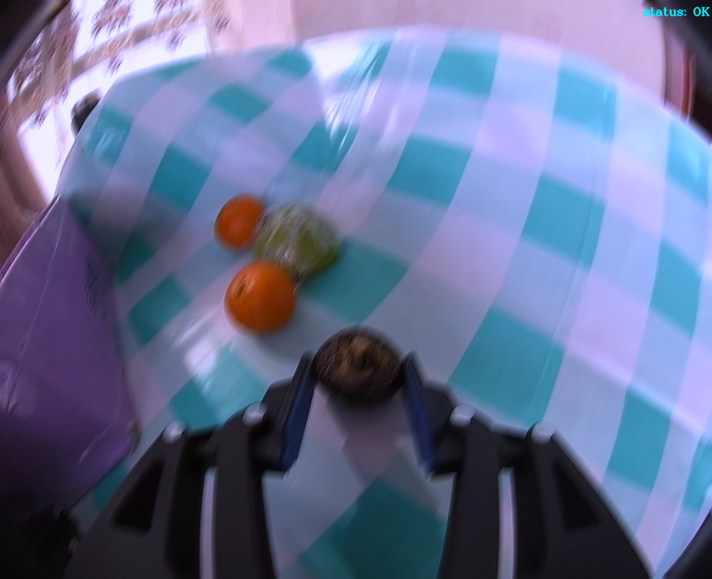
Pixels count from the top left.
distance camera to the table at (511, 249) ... 0.16 m
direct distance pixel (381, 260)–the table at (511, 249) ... 0.09 m
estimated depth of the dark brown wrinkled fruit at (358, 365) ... 0.11 m
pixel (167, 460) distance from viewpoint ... 0.05 m
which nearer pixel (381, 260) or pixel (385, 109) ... Pixel (381, 260)
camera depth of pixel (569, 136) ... 0.14 m
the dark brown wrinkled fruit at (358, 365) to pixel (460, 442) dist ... 0.05 m
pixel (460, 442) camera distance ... 0.07 m
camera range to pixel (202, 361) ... 0.15 m
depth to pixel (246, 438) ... 0.06 m
